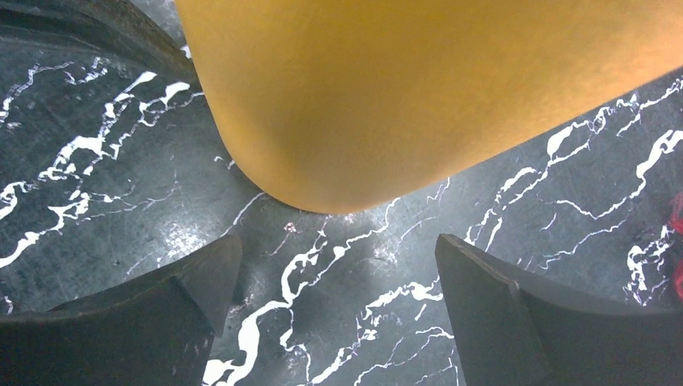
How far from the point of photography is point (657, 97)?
25.1 cm

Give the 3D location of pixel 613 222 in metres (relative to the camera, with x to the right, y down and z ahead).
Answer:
(0.189, 0.018, 0.241)

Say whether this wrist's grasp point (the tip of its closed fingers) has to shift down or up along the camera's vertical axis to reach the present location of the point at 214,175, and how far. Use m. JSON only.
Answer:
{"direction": "up", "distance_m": 0.029}

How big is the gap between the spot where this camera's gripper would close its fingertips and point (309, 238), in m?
0.057

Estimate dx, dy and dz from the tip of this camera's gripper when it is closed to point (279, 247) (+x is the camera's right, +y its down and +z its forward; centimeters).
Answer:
(-2.8, 1.2, 5.2)

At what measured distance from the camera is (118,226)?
0.187 meters

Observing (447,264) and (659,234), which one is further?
(659,234)

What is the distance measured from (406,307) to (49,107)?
8.98 inches

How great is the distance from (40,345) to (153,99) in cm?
17.2

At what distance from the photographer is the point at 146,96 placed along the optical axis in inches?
7.56

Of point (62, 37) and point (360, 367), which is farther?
point (360, 367)

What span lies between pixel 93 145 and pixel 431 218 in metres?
0.197

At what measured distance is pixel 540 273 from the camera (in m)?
0.230

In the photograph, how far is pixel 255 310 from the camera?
198mm

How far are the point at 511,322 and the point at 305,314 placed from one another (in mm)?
140

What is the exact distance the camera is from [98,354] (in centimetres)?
6.2

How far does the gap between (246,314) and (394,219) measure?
4.01 inches

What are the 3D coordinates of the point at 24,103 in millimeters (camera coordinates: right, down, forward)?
(-167, -49, 181)

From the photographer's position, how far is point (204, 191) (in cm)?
19.5

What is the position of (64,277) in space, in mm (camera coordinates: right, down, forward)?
(-146, 43, 182)

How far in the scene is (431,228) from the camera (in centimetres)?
21.8

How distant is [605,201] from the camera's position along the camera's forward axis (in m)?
0.240

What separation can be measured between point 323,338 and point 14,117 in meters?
0.204

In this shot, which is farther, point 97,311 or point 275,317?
point 275,317

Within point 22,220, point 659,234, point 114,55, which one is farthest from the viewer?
point 659,234

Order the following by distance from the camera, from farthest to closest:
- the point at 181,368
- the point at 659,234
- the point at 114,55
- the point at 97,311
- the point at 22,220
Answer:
the point at 659,234, the point at 22,220, the point at 114,55, the point at 181,368, the point at 97,311

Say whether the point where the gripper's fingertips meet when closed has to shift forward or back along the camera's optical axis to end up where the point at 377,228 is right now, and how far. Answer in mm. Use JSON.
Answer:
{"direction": "forward", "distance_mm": 62}
